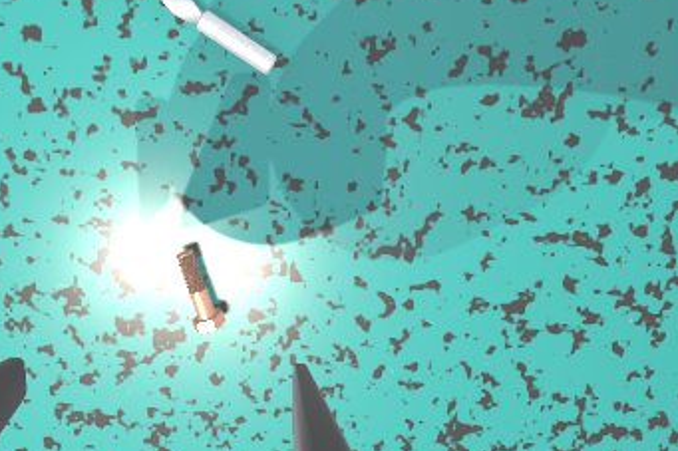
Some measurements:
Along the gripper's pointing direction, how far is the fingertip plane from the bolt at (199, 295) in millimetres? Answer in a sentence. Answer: Along where the gripper points, the separation between its tips and the bolt at (199, 295) is 70 mm.
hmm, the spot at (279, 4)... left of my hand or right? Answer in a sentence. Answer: The spot at (279, 4) is positioned to the gripper's right.
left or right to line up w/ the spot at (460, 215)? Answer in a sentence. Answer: The lateral correction needed for the spot at (460, 215) is to the right.
